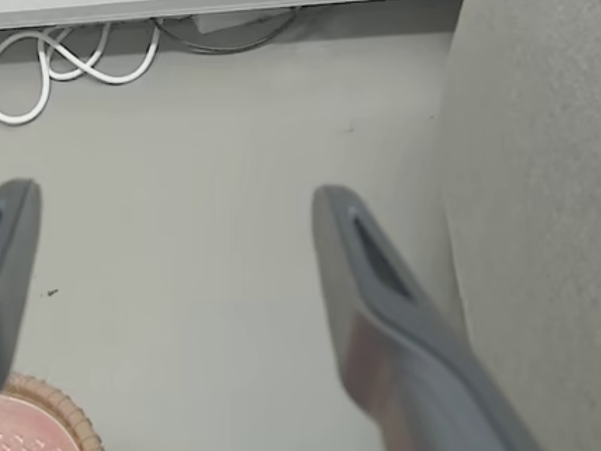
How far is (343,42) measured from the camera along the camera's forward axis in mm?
751

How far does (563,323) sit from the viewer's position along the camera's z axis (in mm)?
259

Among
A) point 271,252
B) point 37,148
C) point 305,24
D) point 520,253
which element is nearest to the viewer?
point 520,253

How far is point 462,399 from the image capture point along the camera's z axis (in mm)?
72

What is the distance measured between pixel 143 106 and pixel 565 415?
0.536 m

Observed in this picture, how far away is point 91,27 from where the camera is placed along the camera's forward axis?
30.36 inches

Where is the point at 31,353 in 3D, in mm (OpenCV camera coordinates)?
(-207, 99, 510)

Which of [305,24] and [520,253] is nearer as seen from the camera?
[520,253]

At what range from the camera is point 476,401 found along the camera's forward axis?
0.239 feet

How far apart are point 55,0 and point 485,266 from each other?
52.4cm

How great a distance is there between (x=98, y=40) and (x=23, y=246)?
0.726 meters

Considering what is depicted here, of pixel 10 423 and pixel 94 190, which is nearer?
pixel 10 423

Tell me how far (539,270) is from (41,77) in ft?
1.989

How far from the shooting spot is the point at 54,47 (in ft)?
2.428

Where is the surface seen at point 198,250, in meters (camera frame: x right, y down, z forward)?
(-0.087, 0.022, 0.574)

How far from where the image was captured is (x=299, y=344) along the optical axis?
52.1cm

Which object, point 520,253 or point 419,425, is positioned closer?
point 419,425

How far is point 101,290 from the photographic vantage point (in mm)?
549

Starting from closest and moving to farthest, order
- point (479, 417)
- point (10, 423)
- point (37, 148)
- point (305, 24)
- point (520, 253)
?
point (479, 417), point (520, 253), point (10, 423), point (37, 148), point (305, 24)

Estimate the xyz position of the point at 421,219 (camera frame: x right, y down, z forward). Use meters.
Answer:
(0.097, -0.006, 0.597)

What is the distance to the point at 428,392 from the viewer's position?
0.073 metres

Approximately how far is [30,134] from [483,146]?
1.582 ft

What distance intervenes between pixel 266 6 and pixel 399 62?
0.494 ft
